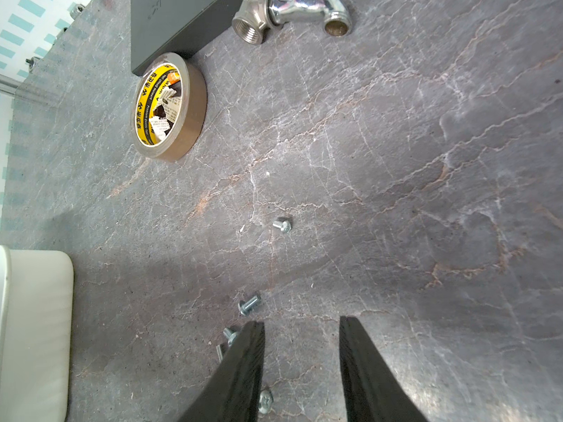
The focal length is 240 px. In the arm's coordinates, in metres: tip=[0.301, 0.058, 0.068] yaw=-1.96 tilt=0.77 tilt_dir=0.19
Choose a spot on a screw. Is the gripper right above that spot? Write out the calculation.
Screw: at (246, 306)
Spot straight below the gripper: (349, 304)
Error right in the image ≈ -0.079 m
Error up in the image ≈ -0.010 m
Image right, in the arm's axes = (cos(yaw), sin(yaw)) = (cos(-1.96), sin(-1.96)) = (-0.379, -0.925)
Image up, in the arm's axes = (-sin(yaw), cos(yaw)) = (0.925, -0.379)
Move = error right * image right + error up * image up = -0.079 * (-0.379, -0.925) + (-0.010) * (0.925, -0.379) = (0.021, 0.077) m
New position = tip + move = (0.301, 0.058) + (0.021, 0.077) = (0.322, 0.135) m
Length of the move = sqrt(0.021^2 + 0.077^2) = 0.080 m
Lined up (within 0.02 m)? 0.080 >= 0.02, so no
